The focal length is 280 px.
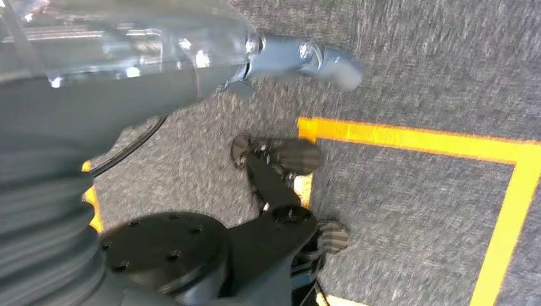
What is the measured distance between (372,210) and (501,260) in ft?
1.034

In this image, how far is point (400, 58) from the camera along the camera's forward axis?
561mm

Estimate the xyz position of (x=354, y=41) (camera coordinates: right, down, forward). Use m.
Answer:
(0.173, -0.239, 0.572)

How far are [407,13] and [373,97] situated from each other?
0.560ft

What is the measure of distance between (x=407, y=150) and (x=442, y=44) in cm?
22.5

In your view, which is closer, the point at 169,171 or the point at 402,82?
the point at 402,82

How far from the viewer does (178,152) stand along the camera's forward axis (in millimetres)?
778

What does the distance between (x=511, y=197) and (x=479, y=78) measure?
0.275m

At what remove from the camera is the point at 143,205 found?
877mm

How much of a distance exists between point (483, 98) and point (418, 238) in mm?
352

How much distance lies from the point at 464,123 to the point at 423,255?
0.342 m

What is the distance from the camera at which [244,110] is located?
2.255ft

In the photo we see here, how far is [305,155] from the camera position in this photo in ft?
2.162

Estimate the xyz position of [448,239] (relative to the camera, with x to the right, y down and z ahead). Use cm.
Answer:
(42.7, 20.3, 65.8)

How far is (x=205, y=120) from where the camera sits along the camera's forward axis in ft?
2.367

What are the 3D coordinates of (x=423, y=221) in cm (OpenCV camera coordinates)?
(36.6, 16.0, 65.9)

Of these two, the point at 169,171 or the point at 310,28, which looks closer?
the point at 310,28

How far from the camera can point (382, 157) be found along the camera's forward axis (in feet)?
2.084

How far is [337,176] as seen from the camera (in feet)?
2.220

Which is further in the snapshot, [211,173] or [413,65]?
[211,173]

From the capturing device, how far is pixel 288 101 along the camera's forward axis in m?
0.650
